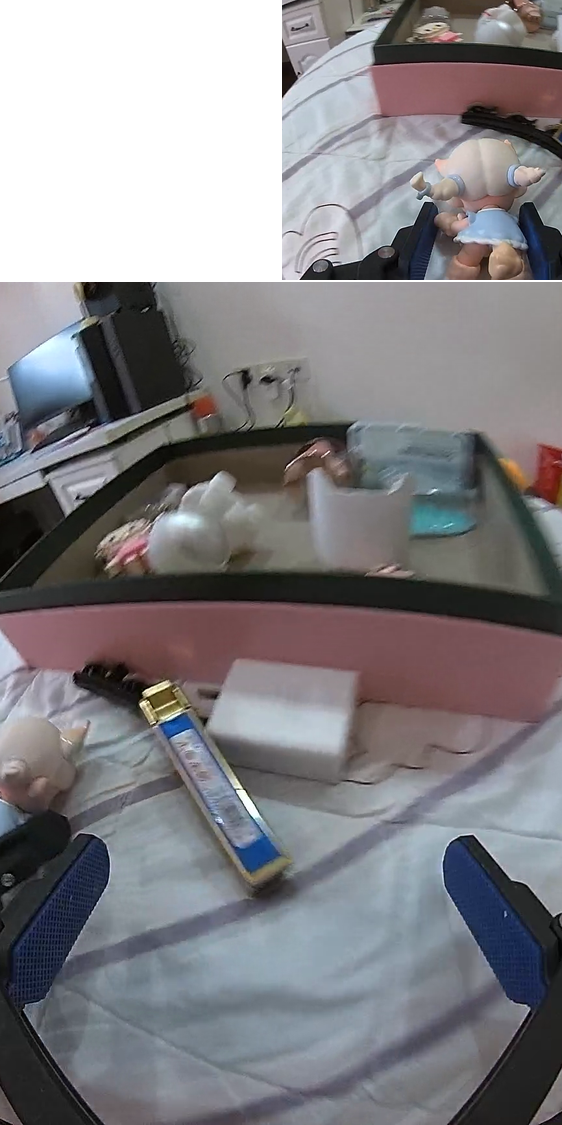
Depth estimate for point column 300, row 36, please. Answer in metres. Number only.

0.919

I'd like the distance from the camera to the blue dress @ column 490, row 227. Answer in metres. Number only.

0.089

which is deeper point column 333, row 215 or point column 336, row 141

point column 336, row 141

